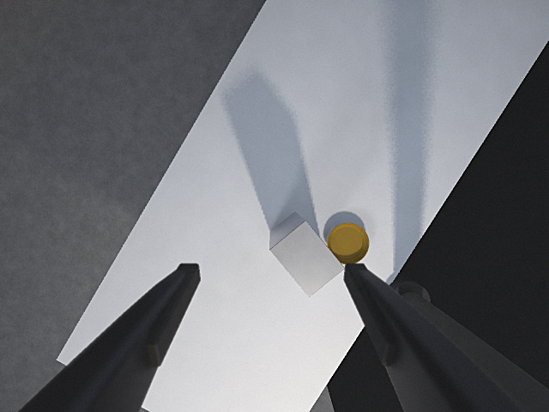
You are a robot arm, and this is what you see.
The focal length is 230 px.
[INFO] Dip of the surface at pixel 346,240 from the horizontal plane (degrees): 0
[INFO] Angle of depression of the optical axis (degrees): 87
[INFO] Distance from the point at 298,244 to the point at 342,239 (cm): 18.8
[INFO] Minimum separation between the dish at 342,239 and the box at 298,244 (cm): 0.8
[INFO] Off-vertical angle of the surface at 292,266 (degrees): 90
